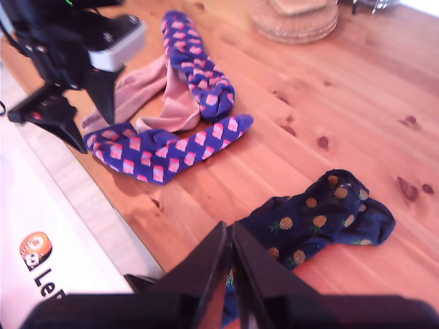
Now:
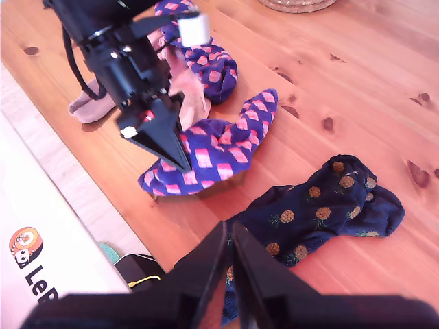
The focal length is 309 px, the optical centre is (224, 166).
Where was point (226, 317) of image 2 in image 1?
[228, 316]
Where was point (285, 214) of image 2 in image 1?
[284, 221]
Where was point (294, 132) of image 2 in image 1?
[292, 149]
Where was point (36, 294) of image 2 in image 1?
[44, 295]
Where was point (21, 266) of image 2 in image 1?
[30, 269]
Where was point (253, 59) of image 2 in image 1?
[253, 83]
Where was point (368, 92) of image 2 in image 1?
[359, 114]
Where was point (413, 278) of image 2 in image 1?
[405, 284]
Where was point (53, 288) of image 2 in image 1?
[61, 290]
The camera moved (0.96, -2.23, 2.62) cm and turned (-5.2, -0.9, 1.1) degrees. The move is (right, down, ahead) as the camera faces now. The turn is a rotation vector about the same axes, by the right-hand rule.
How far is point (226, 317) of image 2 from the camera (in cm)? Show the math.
Same point in image 1: (228, 316)
Lens distortion: small
With the camera's turn undone = (228, 316) rotated by (5.2, 0.9, -1.1) degrees = (235, 283)
Parallax in y = 283 - 317 = -34 px
Pixels from centre = 283 - 166 = 117 px
Depth = (focal length * move down - pixels from centre * move ahead) / parallax = (309 * (-2.23) - 117 * 2.62) / (-34) = (-689.07 - 306.54) / (-34) = -995.61 / (-34) = 29.3 cm
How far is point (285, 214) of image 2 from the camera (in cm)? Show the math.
Same point in image 1: (284, 221)
Lens distortion: small
With the camera's turn undone = (284, 221) rotated by (5.2, 0.9, -1.1) degrees = (289, 191)
Parallax in y = 191 - 214 = -23 px
Pixels from centre = 191 - 166 = 25 px
Depth = (focal length * move down - pixels from centre * move ahead) / parallax = (309 * (-2.23) - 25 * 2.62) / (-23) = (-689.07 - 65.5) / (-23) = -754.57 / (-23) = 32.8 cm
